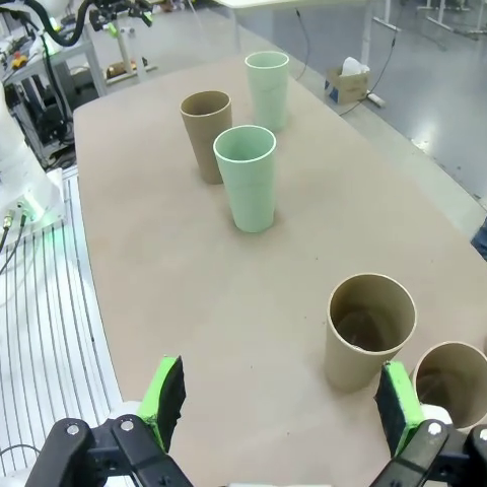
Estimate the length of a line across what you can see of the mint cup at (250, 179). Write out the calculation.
Real size ≈ 7.5 cm
Edges: (222, 179), (274, 179)
Size in pixels = 274 − 222 = 52 px
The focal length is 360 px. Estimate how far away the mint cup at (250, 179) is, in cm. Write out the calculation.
Depth = focal length × real size / size in pixels = 360 × 7.5 / 52 = 51.9 cm
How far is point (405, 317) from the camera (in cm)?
34.3
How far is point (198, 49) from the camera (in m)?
3.26
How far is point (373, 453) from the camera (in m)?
0.39
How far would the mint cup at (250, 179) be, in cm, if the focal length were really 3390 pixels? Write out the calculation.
Depth = focal length × real size / size in pixels = 3390 × 7.5 / 52 = 488.9 cm
